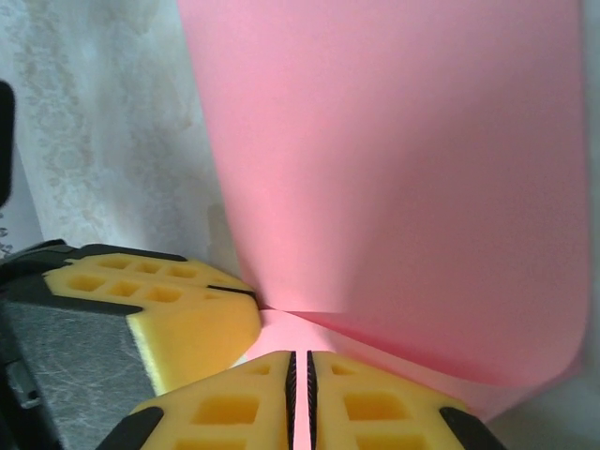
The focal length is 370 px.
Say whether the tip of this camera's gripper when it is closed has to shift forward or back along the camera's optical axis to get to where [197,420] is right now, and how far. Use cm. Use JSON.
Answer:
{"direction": "back", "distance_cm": 3.0}

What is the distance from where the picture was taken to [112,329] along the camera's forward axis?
95 millimetres

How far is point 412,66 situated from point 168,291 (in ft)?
0.305

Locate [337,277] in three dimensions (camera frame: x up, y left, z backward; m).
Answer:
(-0.012, -0.009, -0.092)

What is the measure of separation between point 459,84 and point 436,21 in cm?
1.1

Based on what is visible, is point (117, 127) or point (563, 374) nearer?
point (563, 374)

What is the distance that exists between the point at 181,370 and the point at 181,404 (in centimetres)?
3.9

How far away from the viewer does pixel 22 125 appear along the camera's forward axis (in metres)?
0.413

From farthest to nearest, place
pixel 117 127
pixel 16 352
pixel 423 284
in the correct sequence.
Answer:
pixel 117 127 → pixel 16 352 → pixel 423 284

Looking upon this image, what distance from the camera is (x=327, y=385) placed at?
0.071 m

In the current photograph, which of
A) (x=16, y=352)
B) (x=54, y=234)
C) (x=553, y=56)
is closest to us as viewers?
(x=553, y=56)

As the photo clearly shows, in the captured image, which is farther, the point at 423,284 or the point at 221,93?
the point at 221,93

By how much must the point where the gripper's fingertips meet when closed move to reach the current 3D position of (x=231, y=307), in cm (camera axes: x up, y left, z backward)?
(1.1, 2.2, -2.0)

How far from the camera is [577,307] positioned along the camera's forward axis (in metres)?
0.057

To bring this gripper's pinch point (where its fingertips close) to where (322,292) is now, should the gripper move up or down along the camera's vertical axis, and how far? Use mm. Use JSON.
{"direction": "up", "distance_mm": 18}

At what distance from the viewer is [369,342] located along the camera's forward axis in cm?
9.0

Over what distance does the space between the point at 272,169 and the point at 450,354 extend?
0.208ft

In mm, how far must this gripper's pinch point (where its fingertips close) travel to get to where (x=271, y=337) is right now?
32

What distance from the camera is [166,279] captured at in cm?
12.2

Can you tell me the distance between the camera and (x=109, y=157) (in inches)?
8.30

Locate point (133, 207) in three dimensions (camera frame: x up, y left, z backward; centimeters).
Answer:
(1.2, 9.1, -20.1)

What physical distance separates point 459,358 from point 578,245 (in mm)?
32

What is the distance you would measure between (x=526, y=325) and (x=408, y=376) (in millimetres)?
30

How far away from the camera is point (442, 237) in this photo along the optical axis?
69 millimetres

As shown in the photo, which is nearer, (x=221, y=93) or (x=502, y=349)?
(x=502, y=349)

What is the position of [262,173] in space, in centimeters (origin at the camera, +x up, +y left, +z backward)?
(1.6, 1.1, -10.7)

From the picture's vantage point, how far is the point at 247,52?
0.316 feet
